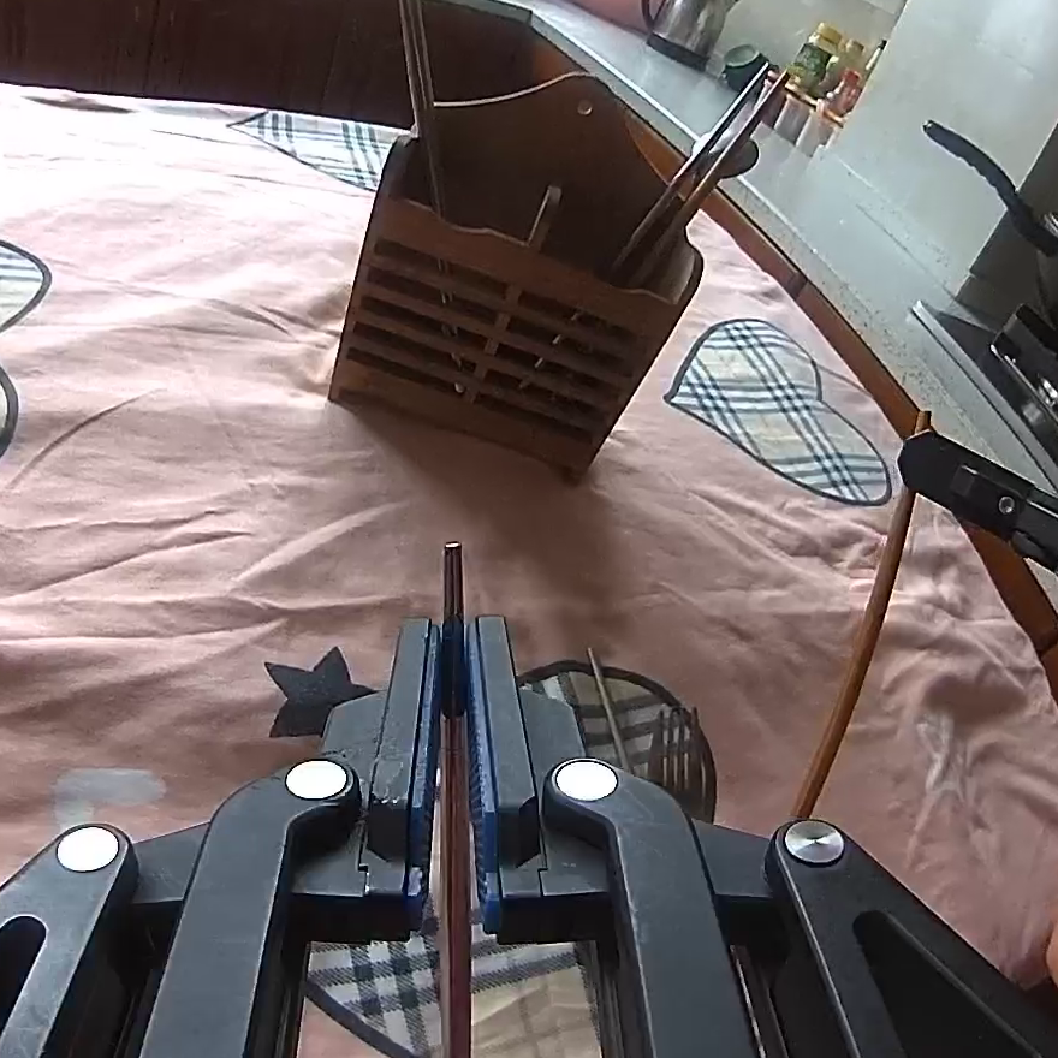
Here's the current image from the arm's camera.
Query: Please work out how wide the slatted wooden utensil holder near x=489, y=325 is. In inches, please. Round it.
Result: approx. 6 inches
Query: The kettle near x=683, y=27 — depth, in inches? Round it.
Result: approx. 55 inches
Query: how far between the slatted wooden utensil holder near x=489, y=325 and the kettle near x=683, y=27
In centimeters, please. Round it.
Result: approx. 146 centimeters
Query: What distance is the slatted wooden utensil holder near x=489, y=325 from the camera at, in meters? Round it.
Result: approx. 0.34 meters
